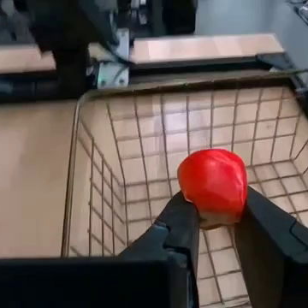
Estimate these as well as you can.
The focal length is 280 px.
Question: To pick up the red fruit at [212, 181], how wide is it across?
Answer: I'd say 2.2 cm.

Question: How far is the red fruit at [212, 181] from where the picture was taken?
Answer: 8.9 cm.

